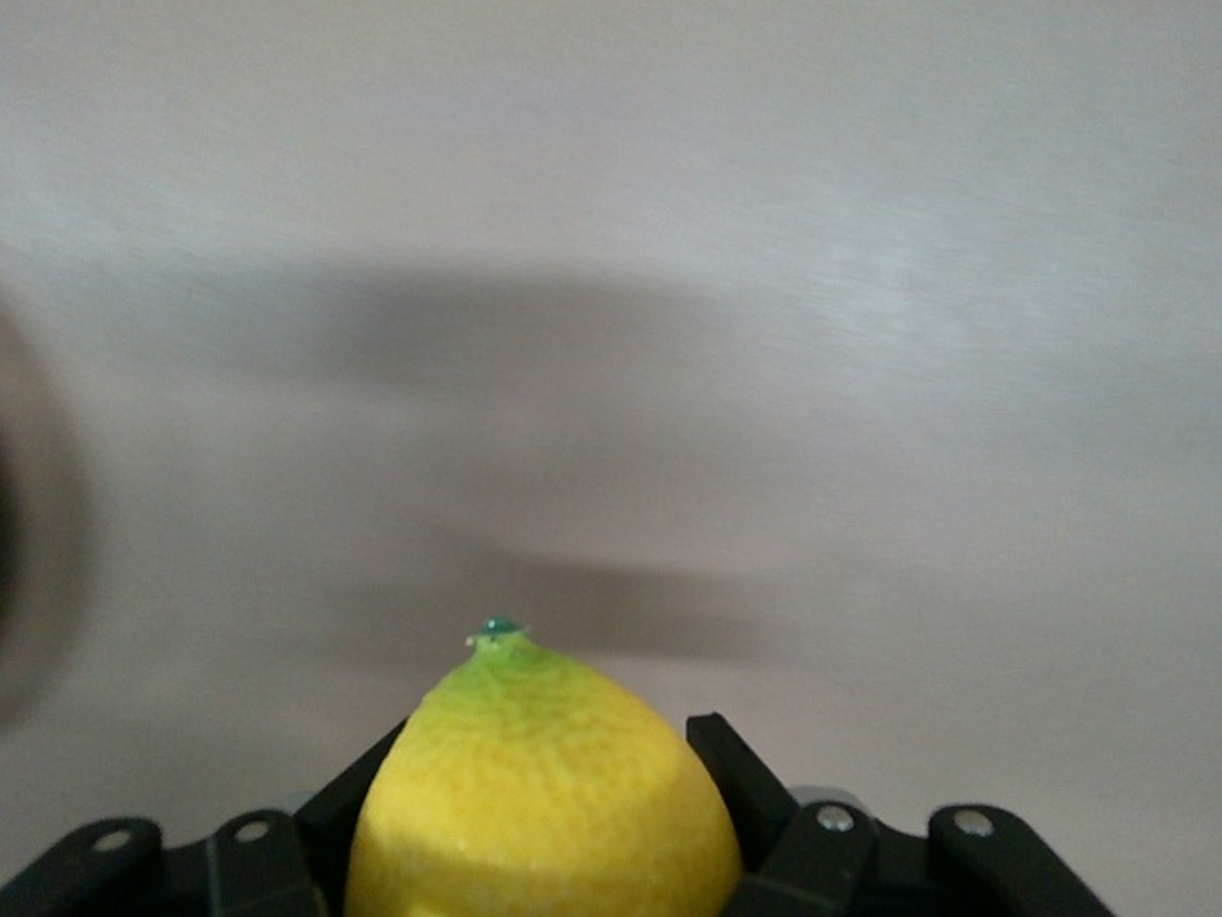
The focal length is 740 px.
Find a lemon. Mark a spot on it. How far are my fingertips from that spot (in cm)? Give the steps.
Where the fingertips would meet: pixel (567, 730), depth ≈ 16.4 cm
Lemon: pixel (537, 793), depth ≈ 10.5 cm
Ahead = object depth - fingertip depth = 10.5 - 16.4 = -5.9 cm
Right of the fingertips ≈ 0.0 cm
Down from the fingertips ≈ -1.2 cm
Straight-line distance = √(ahead² + right² + down²) = √((-5.9)² + 0.0² + (-1.2)²) = 6.0 cm
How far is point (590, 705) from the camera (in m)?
0.121
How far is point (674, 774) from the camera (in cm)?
11.5
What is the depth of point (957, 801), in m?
0.229
